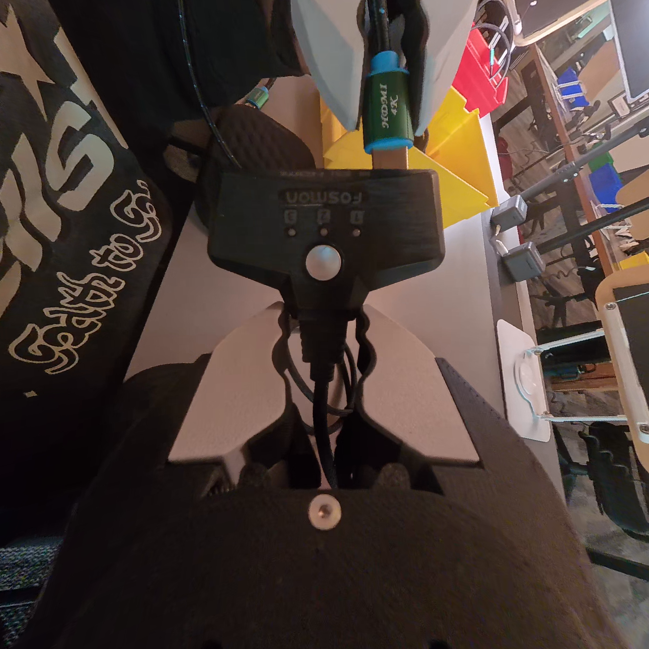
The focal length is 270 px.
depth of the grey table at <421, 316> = 42.8 cm
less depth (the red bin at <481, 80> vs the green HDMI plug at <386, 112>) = the green HDMI plug
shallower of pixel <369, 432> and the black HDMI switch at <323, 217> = pixel <369, 432>
